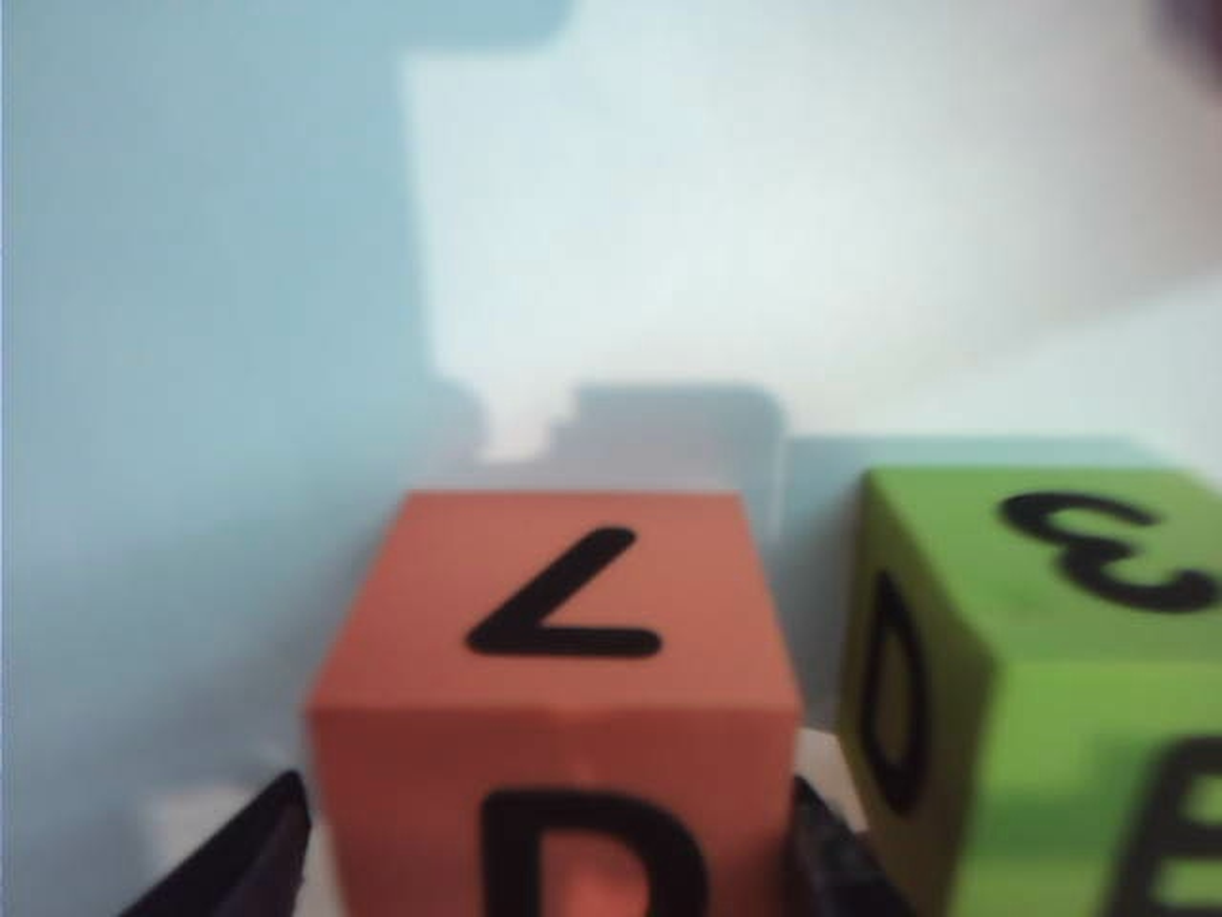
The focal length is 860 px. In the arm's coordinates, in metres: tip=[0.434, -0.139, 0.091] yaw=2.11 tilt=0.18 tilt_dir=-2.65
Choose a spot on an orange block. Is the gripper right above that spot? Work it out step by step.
Orange block: at (554, 696)
Going straight down, the gripper lands at: (542, 808)
Gap right in the image ≈ 0.002 m
Gap up in the image ≈ 0.017 m
Image right, in the arm's axes = (cos(yaw), sin(yaw)) = (cos(2.11), sin(2.11)) = (-0.513, 0.858)
Image up, in the arm's axes = (-sin(yaw), cos(yaw)) = (-0.858, -0.513)
Move = gap right · image right + gap up · image up = 0.002 · (-0.513, 0.858) + 0.017 · (-0.858, -0.513) = (-0.016, -0.007) m
New position = tip + move = (0.434, -0.139) + (-0.016, -0.007) = (0.418, -0.146) m
Distance to move = √((-0.016)² + (-0.007)²) = 0.017 m
Lined up (within 0.02 m)? 0.017 < 0.02, so yes
